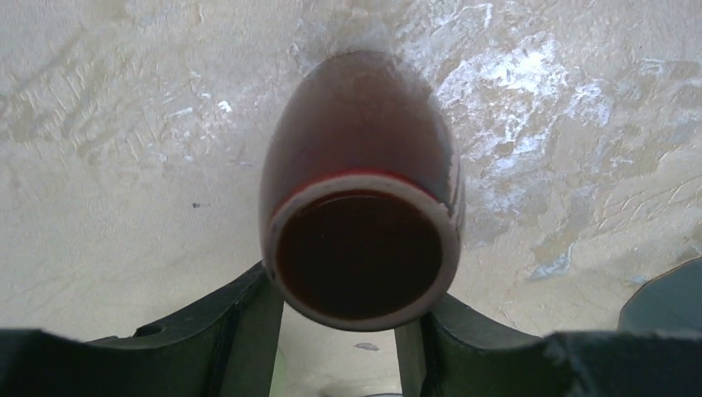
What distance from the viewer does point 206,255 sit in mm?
182

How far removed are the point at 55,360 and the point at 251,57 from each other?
4.88 inches

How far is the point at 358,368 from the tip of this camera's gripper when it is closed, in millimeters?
109

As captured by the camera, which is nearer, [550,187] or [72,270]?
[550,187]

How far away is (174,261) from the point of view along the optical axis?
0.185 metres

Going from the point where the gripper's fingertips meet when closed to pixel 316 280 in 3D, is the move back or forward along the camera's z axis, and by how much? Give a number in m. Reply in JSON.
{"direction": "back", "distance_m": 0.069}

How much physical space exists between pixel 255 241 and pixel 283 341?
7.2 centimetres

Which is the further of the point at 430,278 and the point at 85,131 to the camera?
the point at 85,131

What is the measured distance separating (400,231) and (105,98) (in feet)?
0.465

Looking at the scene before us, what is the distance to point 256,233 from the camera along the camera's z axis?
0.573 ft

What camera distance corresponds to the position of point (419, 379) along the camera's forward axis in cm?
8.0

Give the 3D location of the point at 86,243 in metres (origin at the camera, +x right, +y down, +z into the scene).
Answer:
(-0.139, 0.022, 0.180)

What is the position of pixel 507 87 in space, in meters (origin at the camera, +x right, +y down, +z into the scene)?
(0.060, -0.045, 0.140)

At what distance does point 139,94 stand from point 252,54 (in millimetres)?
51

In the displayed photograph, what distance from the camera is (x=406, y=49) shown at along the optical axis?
13.4 cm

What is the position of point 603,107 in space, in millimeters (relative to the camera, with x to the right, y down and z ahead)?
(100, -38, 143)

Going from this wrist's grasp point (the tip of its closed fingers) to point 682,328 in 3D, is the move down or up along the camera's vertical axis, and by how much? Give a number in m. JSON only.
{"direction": "down", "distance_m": 0.035}

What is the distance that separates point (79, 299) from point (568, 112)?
10.48 inches

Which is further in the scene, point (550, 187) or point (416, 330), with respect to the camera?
point (550, 187)

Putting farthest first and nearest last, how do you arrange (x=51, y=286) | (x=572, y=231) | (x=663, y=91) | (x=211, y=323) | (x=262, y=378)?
(x=51, y=286) > (x=572, y=231) > (x=663, y=91) > (x=262, y=378) > (x=211, y=323)

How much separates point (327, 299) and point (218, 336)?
24 mm

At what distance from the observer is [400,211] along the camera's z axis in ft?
0.239

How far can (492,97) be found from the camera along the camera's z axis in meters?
0.142

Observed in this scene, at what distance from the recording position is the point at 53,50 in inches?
5.39

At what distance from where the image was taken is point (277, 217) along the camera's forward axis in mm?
75

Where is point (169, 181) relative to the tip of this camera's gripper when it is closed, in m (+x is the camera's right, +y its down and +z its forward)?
(-0.078, -0.033, 0.014)

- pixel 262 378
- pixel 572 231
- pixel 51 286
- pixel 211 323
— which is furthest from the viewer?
pixel 51 286
